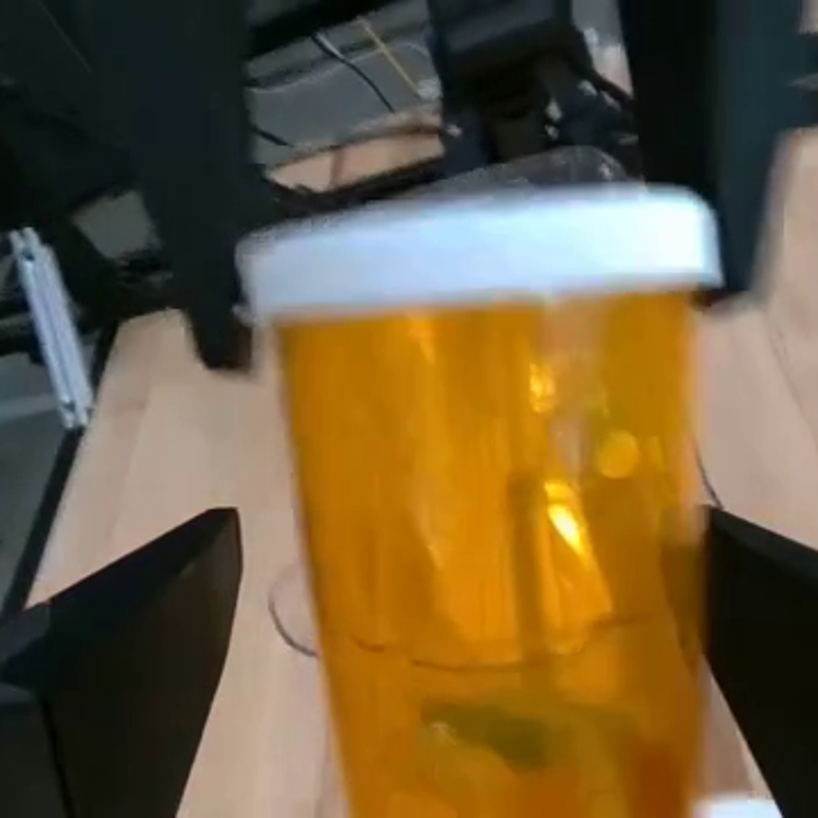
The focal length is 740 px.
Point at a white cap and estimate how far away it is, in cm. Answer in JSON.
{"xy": [548, 241], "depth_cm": 6.2}
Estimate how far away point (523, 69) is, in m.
0.461
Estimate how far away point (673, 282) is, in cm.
6.6
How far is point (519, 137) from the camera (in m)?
0.484
